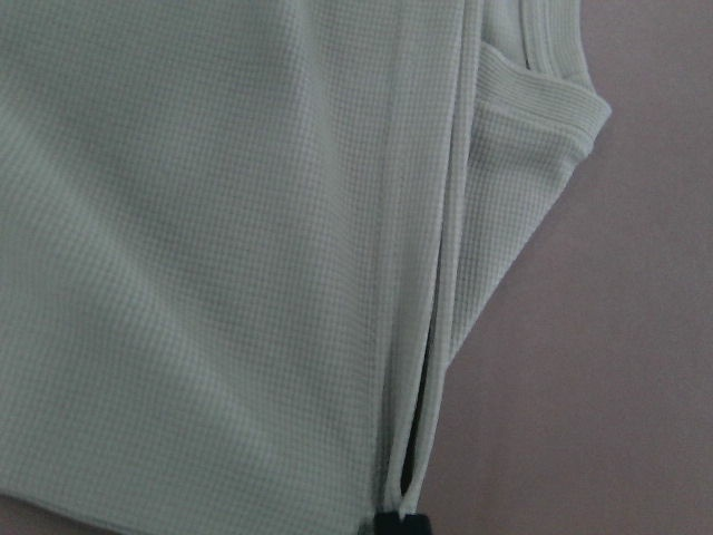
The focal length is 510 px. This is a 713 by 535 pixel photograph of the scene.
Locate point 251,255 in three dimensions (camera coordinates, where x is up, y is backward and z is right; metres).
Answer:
(0.003, -0.169, -0.035)

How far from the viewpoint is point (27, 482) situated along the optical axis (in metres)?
0.156

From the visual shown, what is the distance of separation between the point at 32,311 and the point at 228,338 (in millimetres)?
61

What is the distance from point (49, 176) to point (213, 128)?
53 millimetres

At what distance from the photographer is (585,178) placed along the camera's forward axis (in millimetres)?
202

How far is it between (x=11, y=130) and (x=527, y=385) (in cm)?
19.2

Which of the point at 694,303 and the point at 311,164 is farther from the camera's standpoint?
the point at 694,303

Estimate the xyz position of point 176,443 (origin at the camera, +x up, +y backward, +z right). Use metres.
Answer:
(-0.055, -0.158, -0.056)

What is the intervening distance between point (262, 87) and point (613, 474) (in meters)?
0.186

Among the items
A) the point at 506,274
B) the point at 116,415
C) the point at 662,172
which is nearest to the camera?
the point at 116,415

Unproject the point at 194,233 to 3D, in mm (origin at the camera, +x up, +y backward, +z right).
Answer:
(11, -169, -54)

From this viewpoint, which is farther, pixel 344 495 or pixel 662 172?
pixel 662 172

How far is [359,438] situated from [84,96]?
144 millimetres

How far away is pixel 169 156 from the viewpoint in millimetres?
170

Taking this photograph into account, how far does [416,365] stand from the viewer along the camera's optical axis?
0.543 ft

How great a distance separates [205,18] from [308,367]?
12.4 centimetres

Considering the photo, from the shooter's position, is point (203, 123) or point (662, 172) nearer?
point (203, 123)

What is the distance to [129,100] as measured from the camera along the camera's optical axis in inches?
6.74

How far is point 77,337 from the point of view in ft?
0.524

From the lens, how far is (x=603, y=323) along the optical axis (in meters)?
0.195

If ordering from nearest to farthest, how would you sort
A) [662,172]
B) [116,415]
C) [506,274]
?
[116,415] → [506,274] → [662,172]

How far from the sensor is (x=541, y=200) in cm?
19.3

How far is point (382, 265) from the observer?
0.175 m
